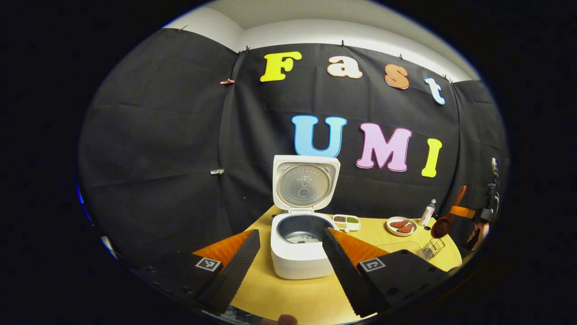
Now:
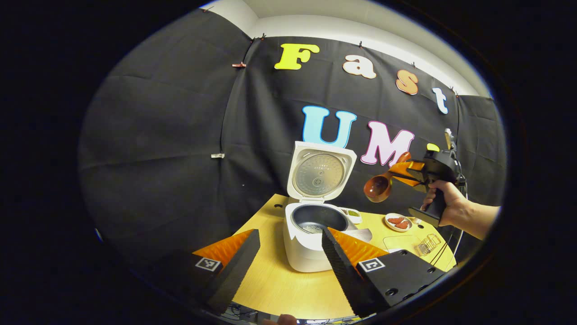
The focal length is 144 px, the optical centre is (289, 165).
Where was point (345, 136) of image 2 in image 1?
[338, 142]
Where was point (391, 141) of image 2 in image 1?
[387, 142]
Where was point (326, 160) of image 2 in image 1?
[308, 171]
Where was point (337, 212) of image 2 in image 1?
[326, 221]
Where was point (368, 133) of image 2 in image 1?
[362, 136]
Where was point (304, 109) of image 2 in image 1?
[293, 119]
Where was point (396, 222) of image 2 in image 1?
[399, 226]
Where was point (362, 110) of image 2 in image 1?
[352, 113]
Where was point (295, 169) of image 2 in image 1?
[278, 182]
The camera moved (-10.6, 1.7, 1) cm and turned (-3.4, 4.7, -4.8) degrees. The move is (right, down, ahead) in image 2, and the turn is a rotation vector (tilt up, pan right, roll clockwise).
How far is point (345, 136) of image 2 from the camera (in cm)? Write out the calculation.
Same point in image 1: (338, 142)
Lens distortion: too large to triangulate
Depth by eye ≈ 80.0 cm
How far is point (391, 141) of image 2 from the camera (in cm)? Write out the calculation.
Same point in image 1: (387, 142)
Lens distortion: too large to triangulate
Depth by eye ≈ 72.5 cm
